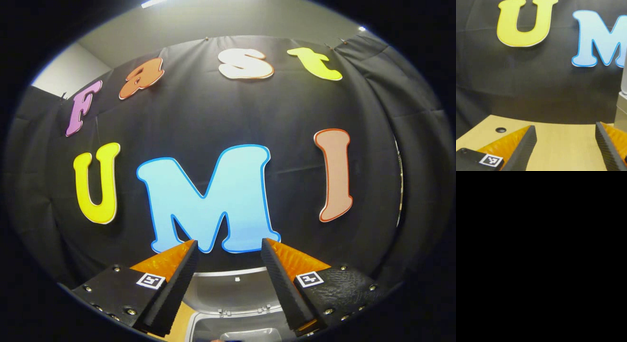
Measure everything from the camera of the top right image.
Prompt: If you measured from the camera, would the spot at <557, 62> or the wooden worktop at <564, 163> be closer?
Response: It's the wooden worktop at <564, 163>.

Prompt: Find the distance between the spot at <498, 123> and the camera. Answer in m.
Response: Roughly 0.74 metres.

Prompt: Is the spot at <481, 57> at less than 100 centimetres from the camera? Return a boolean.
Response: True

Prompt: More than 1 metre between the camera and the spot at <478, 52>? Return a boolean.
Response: False

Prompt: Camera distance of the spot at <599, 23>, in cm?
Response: Somewhere near 56 centimetres.

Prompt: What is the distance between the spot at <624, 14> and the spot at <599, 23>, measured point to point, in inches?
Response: Approximately 7 inches.

